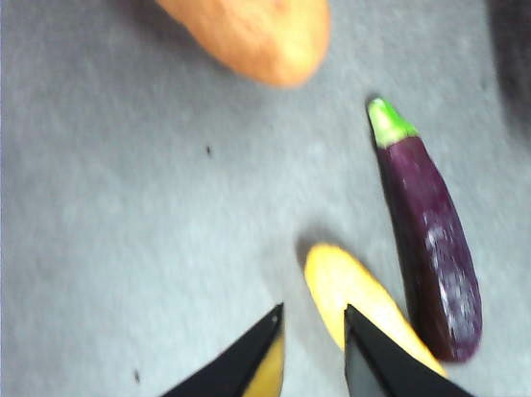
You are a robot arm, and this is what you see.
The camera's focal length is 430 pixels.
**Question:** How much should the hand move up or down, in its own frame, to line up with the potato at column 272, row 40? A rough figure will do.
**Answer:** Up by 3 inches.

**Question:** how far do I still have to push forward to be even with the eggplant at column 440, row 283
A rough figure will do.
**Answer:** 4 inches.

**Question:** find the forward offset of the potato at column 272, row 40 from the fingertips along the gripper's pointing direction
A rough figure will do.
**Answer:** 4 inches.

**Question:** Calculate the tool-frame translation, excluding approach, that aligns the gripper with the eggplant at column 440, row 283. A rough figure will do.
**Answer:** Right by 3 inches and down by 2 inches.

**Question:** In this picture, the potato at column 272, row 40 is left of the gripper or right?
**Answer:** Left.

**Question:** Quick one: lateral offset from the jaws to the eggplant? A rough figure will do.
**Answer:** Right by 3 inches.

